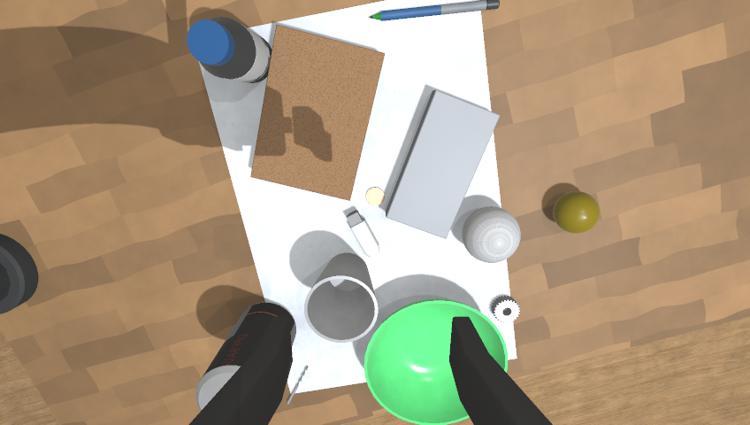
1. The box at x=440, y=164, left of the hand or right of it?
The answer is right.
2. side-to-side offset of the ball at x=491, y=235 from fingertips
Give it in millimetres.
Should be 113 mm to the right.
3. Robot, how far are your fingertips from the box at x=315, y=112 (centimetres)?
Roughly 25.9 cm.
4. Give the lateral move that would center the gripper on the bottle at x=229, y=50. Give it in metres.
0.103 m to the left, roughly.
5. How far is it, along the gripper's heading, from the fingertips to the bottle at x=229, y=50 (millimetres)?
176 mm ahead.
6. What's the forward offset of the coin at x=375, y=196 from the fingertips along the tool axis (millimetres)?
Estimated 263 mm.
